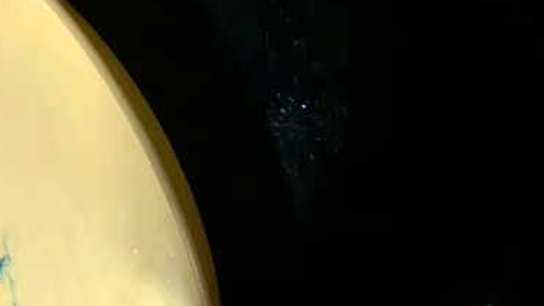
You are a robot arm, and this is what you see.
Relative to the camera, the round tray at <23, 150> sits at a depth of 102 mm.
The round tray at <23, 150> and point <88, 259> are 29 mm apart.
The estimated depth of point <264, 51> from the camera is 86 mm.
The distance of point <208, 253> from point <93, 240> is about 29 mm.
